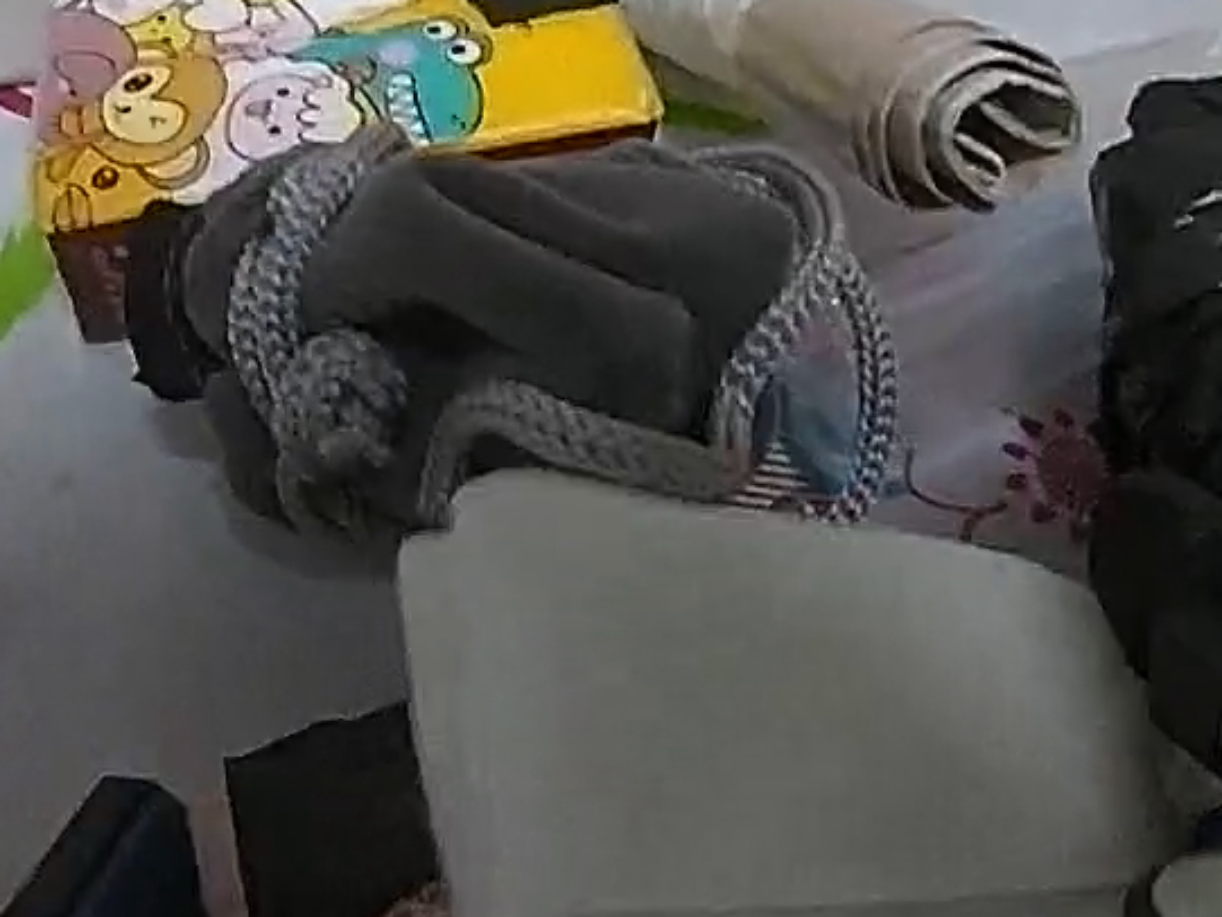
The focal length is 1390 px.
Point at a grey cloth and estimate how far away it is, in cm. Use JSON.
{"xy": [419, 324], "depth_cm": 11.0}
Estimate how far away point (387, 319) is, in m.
0.110
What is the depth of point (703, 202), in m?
0.117
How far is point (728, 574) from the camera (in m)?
0.097
